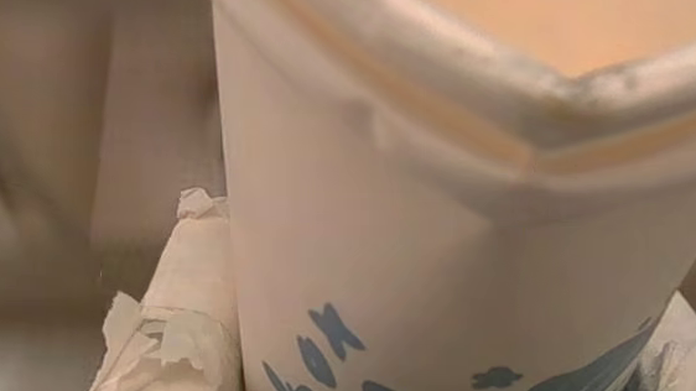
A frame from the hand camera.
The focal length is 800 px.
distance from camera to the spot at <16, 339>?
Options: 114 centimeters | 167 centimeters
114 centimeters

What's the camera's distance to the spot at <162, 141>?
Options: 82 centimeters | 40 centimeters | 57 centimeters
82 centimeters

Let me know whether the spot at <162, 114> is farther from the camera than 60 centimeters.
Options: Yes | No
Yes

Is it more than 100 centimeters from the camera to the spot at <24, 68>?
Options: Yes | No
No

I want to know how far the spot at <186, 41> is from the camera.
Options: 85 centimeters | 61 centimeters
85 centimeters

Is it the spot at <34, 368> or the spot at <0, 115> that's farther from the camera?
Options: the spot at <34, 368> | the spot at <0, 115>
the spot at <34, 368>

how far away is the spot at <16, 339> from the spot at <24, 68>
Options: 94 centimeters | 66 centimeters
66 centimeters

